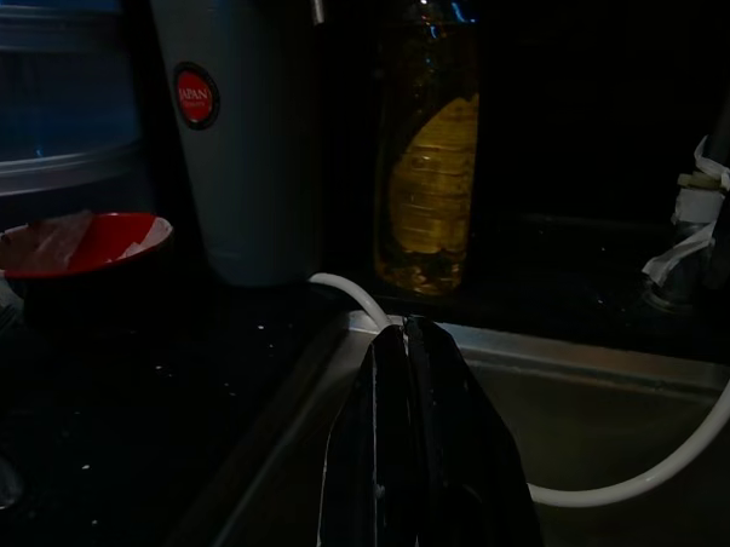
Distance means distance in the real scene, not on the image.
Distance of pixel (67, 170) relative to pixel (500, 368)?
378 mm
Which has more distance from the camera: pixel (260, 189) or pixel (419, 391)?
pixel (260, 189)
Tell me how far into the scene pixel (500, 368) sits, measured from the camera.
388 mm
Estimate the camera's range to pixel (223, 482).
265 mm
